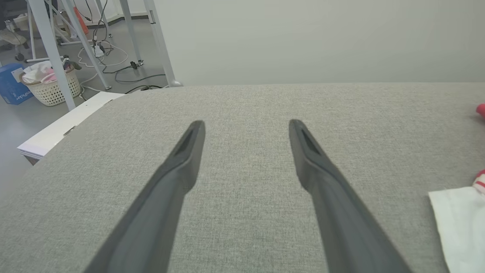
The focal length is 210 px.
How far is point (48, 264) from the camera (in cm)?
16.5
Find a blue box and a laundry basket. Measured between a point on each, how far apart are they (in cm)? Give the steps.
Blue box: pixel (14, 91), depth: about 115.6 cm
Laundry basket: pixel (47, 92), depth: about 107.0 cm
Gap in the image plane: about 28.8 cm
Depth gap = 115.6 - 107.0 = 8.6 cm
Straight-line distance = sqrt(gap in the image plane^2 + depth gap^2) = sqrt(28.8^2 + 8.6^2) = 30.1 cm
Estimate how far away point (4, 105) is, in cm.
122.3
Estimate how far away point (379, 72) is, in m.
0.557
